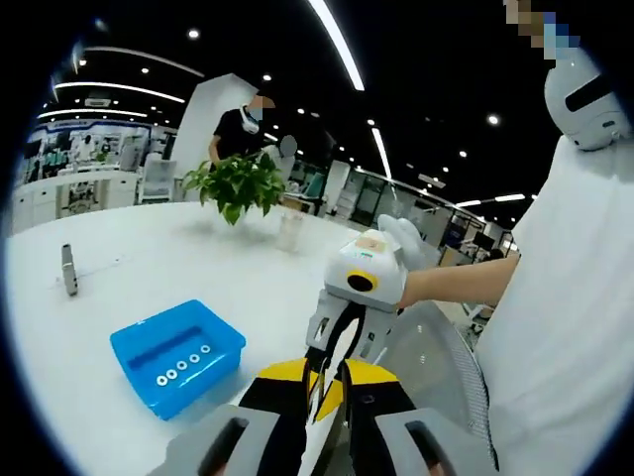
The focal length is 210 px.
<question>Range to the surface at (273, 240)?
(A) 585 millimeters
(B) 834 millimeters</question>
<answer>(B) 834 millimeters</answer>
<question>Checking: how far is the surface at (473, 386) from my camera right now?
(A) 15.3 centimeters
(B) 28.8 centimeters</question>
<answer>(A) 15.3 centimeters</answer>
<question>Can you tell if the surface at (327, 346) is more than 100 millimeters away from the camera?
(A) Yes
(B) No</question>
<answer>(A) Yes</answer>
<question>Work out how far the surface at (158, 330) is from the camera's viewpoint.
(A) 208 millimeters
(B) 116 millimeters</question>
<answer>(A) 208 millimeters</answer>
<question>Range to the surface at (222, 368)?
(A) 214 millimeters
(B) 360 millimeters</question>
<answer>(A) 214 millimeters</answer>
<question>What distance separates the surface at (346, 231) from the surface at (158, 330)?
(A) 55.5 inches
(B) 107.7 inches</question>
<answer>(A) 55.5 inches</answer>
